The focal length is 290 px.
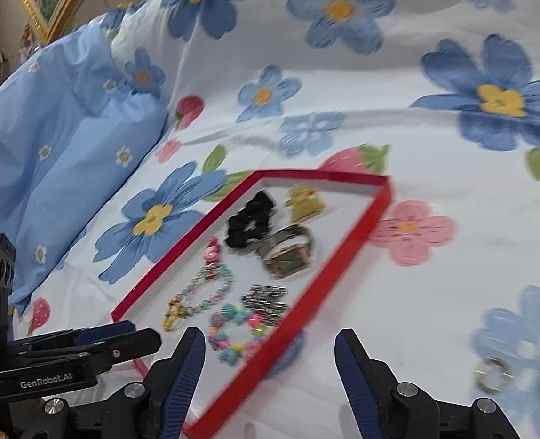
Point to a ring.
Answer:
[493,374]

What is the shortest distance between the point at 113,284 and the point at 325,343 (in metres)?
0.329

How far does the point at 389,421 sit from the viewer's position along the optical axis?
6.0cm

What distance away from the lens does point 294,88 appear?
504mm

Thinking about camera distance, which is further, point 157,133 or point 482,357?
point 157,133

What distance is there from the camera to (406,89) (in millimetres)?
396

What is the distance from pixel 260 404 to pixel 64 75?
1.020m

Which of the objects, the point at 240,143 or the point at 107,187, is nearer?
the point at 240,143

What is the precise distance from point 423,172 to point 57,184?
29.55 inches

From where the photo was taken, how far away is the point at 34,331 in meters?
0.364

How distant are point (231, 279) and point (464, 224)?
23.6cm

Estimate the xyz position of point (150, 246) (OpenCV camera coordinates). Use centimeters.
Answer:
(-18.3, 3.8, 41.7)

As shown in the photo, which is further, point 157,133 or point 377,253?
point 157,133

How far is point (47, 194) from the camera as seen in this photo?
1.843ft

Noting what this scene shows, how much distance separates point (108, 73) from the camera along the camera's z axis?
2.383 feet

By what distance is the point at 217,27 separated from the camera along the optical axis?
0.506 metres

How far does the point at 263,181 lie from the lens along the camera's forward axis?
420mm

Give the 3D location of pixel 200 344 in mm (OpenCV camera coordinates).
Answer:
(-29, 50, 108)
